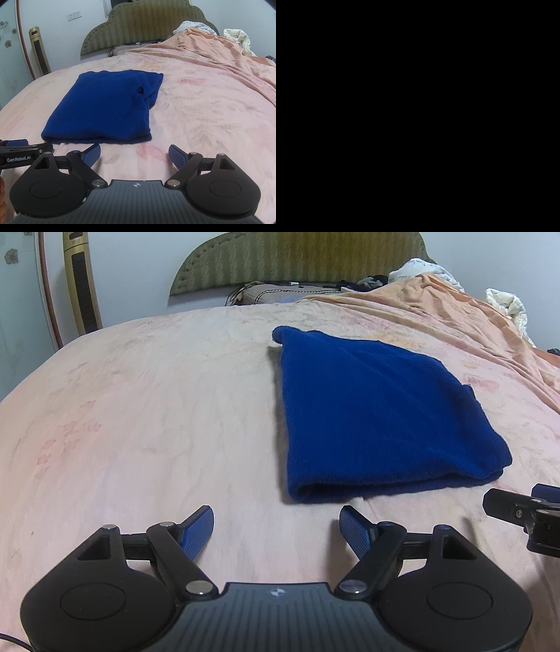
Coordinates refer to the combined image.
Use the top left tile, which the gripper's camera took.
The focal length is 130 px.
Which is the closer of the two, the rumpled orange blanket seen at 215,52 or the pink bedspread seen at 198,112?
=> the pink bedspread
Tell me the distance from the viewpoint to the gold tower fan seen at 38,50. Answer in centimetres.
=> about 93.4 centimetres
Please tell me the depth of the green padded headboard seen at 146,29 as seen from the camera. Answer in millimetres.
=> about 1316 millimetres
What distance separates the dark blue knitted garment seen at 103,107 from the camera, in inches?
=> about 9.1 inches
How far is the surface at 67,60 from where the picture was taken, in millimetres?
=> about 1318 millimetres
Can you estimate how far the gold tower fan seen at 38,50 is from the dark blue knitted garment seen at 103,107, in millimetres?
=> about 1370 millimetres
